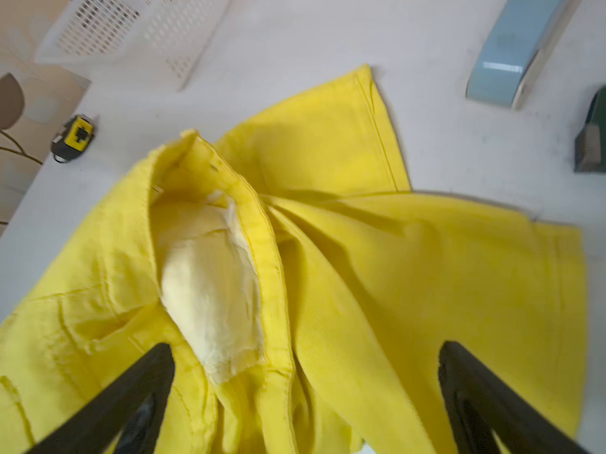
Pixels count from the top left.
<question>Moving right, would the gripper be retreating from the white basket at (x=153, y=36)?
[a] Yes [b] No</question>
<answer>a</answer>
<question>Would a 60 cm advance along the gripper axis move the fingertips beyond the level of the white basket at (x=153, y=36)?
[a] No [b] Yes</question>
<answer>b</answer>
